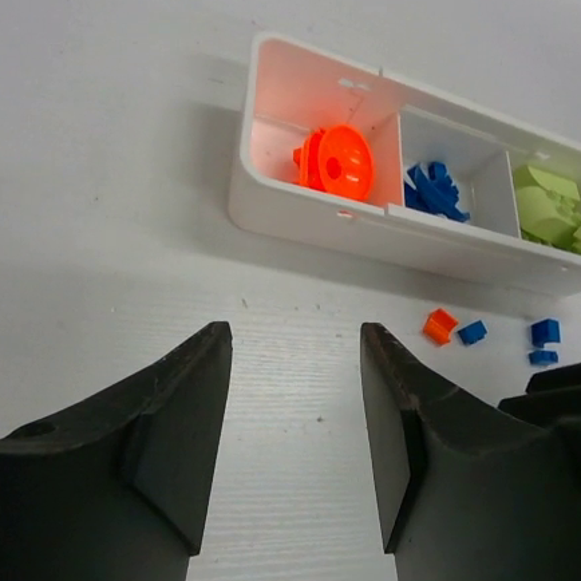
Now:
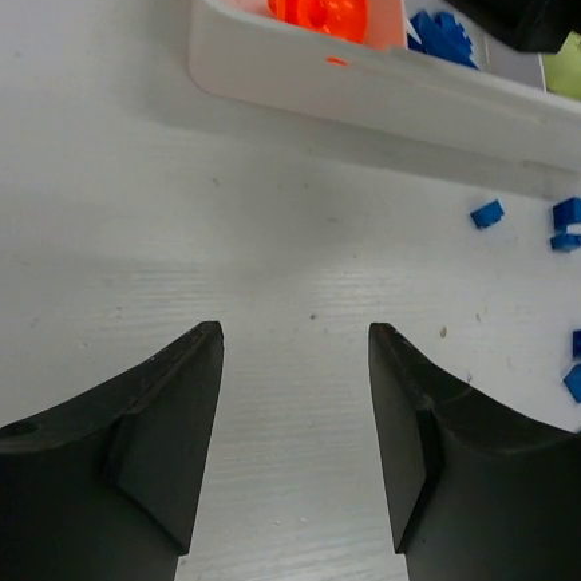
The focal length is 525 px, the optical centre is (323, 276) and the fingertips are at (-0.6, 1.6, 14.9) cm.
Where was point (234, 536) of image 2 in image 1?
out of view
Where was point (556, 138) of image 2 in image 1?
[530, 271]
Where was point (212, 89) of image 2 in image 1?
[245, 226]
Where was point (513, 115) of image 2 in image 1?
[492, 255]
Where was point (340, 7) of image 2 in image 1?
[352, 162]
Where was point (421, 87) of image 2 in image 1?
[415, 235]
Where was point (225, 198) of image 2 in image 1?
[250, 315]
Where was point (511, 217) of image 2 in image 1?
[493, 335]
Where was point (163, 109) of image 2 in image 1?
[205, 240]
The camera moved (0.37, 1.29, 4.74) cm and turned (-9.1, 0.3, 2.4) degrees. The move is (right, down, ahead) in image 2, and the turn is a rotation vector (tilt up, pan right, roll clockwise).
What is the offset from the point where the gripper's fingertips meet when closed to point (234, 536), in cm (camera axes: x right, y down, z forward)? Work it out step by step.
Same point in image 1: out of view, so can't triangulate
Depth ≈ 19.8 cm
Right of the camera = (x - centre x) · depth / focal length = (234 - 323) · 19.8 / 525 = -3.4 cm
Down from the camera = (y - centre y) · depth / focal length = (536 - 276) · 19.8 / 525 = 9.8 cm
Offset = (right, down, depth) - fingertips = (-3.4, 9.8, 19.8) - (-0.6, 1.6, 14.9) = (-2.8, 8.2, 4.9) cm
Is that point where the fingertips would close? no
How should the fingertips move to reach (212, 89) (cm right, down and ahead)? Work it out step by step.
Same point in image 1: (245, 226)
Lens distortion: small
Corrected for the turn = (245, 226) rotated by (9.1, -0.3, -2.4) degrees = (236, 143)
Disparity in y = 143 - 89 = 54 px
Pixels from centre = 143 - 276 = -133 px
Depth = (focal length · move down - pixels from centre · move ahead) / disparity = (525 · 1.29 - (-133) · 4.74) / 54 = (677.25 - (-630.42)) / 54 = 1307.67 / 54 = 24.2 cm
Right of the camera = (x - centre x) · depth / focal length = (212 - 323) · 24.2 / 525 = -5.1 cm
Down from the camera = (y - centre y) · depth / focal length = (89 - 276) · 24.2 / 525 = -8.6 cm
Offset = (right, down, depth) - fingertips = (-5.1, -8.6, 24.2) - (-0.6, 1.6, 14.9) = (-4.5, -10.2, 9.3) cm
Is that point where the fingertips would close? no
